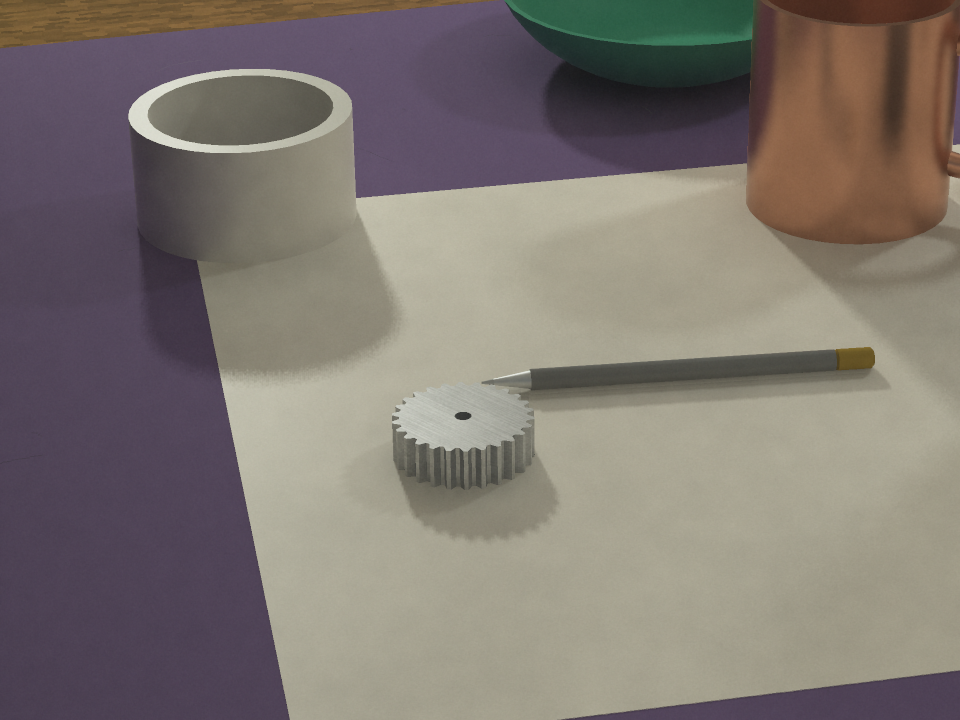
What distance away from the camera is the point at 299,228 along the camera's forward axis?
3.308 ft

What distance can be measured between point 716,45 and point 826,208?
0.138 m

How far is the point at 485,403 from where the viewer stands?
2.852 feet

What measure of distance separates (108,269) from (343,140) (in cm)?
10.8

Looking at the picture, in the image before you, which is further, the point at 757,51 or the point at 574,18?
the point at 574,18

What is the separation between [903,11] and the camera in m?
1.045

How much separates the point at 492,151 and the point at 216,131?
0.124m

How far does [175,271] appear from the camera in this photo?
39.45 inches

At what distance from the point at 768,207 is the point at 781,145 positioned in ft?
0.099

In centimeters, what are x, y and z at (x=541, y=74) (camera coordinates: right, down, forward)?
(2.9, -13.5, 118.7)

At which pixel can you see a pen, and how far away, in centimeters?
[689, 369], 90.9 centimeters

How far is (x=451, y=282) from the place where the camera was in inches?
38.93

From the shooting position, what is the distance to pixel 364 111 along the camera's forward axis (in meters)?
1.149

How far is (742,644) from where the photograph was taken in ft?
2.504

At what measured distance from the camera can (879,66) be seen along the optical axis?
979 mm

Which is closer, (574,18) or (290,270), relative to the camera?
(290,270)

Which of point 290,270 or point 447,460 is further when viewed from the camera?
point 290,270

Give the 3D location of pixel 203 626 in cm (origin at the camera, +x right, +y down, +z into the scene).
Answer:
(-8.6, 8.3, 77.7)
